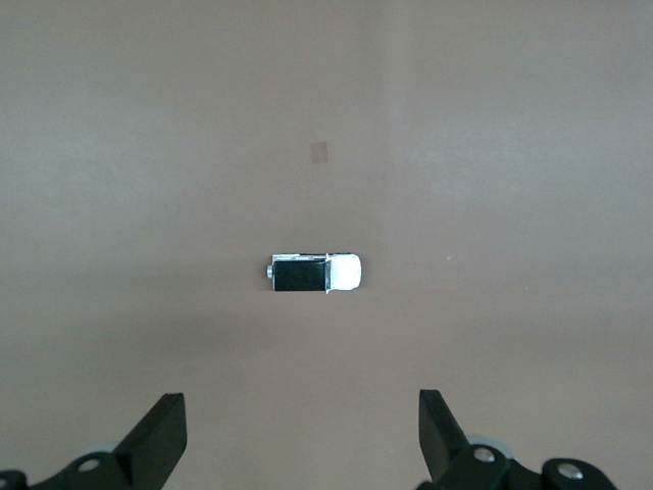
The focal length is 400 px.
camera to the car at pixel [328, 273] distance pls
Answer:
54.9 cm.
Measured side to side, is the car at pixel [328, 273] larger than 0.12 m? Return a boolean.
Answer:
False
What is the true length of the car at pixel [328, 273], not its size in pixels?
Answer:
13.1 cm.
